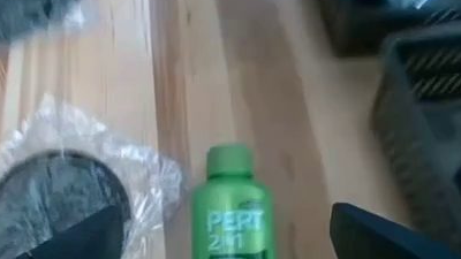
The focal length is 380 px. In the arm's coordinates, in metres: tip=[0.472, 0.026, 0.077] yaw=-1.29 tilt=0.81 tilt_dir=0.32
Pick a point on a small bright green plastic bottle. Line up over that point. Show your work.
Small bright green plastic bottle: at (225, 251)
Spot straight below the gripper: (229, 256)
Gap right in the picture ≈ -0.002 m
Gap up in the picture ≈ 0.002 m
Picture right, in the arm's axes = (cos(yaw), sin(yaw)) = (cos(-1.29), sin(-1.29)) = (0.277, -0.961)
Picture up, in the arm's axes = (-sin(yaw), cos(yaw)) = (0.961, 0.277)
Move = gap right * picture right + gap up * picture up = -0.002 * (0.277, -0.961) + 0.002 * (0.961, 0.277) = (0.001, 0.002) m
Target = tip + move = (0.472, 0.026) + (0.001, 0.002) = (0.473, 0.028) m
Distance to move = sqrt(0.001^2 + 0.002^2) = 0.002 m
Lined up to begin with (within 0.02 m)? 0.002 < 0.02, so yes
